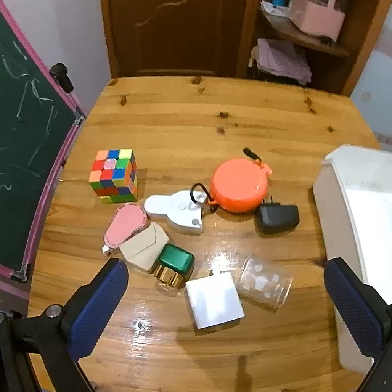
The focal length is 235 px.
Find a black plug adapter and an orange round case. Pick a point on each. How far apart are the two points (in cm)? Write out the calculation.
Black plug adapter: pixel (276, 218), depth ≈ 30.2 cm
Orange round case: pixel (238, 186), depth ≈ 30.3 cm
Gap in the image plane ≈ 6.6 cm
Depth gap = 30.3 - 30.2 = 0.1 cm
Total distance = √(gap in the image plane² + depth gap²) = √(6.6² + 0.1²) = 6.6 cm
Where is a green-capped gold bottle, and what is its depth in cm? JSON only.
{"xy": [174, 266], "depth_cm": 24.2}
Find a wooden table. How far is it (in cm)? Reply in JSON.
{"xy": [208, 121], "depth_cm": 43.0}
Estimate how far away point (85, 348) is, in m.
0.061
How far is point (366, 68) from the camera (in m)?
0.705
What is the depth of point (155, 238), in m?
0.269
